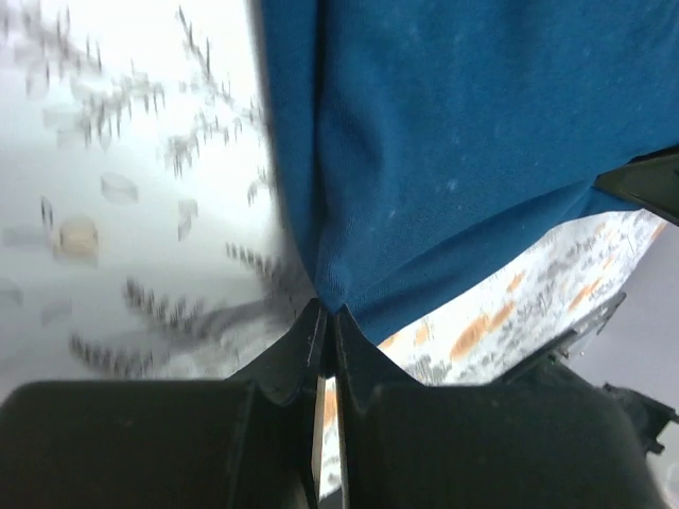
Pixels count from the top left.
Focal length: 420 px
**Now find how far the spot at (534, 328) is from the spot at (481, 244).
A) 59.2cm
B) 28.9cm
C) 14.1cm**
B

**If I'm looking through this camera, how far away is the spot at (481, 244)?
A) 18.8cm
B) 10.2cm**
A

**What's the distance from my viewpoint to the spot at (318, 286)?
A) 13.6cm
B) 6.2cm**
A

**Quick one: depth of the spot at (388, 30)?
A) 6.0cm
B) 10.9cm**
B

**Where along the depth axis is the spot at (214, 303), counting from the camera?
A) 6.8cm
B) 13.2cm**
B

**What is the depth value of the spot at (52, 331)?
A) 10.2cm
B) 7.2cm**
A

